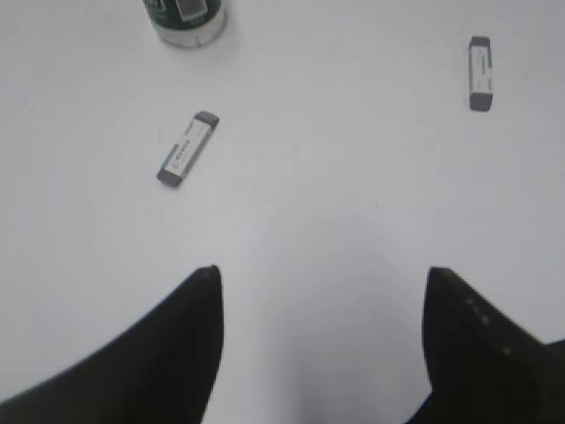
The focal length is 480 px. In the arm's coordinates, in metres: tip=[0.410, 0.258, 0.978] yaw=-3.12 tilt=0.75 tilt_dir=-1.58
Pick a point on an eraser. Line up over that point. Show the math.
Eraser: at (178, 163)
Where the gripper would land: (305, 340)
Gap right in the image ≈ -0.093 m
Gap up in the image ≈ 0.118 m
Image right, in the arm's axes = (cos(yaw), sin(yaw)) = (cos(-3.12), sin(-3.12)) = (-1.000, -0.022)
Image up, in the arm's axes = (-sin(yaw), cos(yaw)) = (0.022, -1.000)
Move = gap right * image right + gap up * image up = -0.093 * (-1.000, -0.022) + 0.118 * (0.022, -1.000) = (0.096, -0.116) m
New position = tip + move = (0.410, 0.258) + (0.096, -0.116) = (0.506, 0.142) m
Distance to move = sqrt(0.096^2 + (-0.116)^2) = 0.151 m
Lined up to begin with (within 0.02 m)? 0.151 >= 0.02, so no
